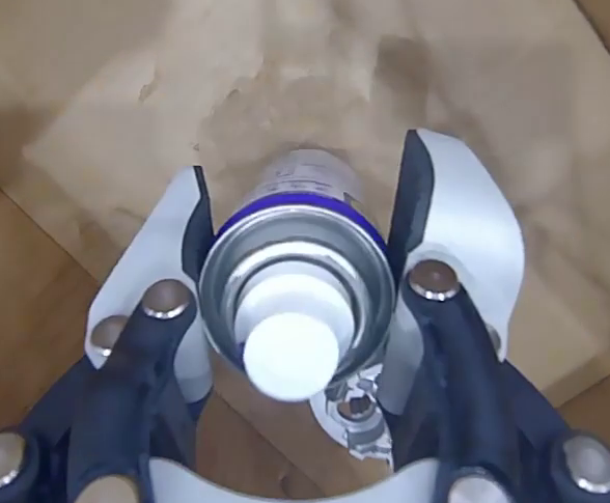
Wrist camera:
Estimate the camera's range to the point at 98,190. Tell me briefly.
Close to 208 mm.
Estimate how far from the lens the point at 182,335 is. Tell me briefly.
89 mm, roughly.
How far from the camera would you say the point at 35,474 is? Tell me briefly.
Looks like 76 mm.
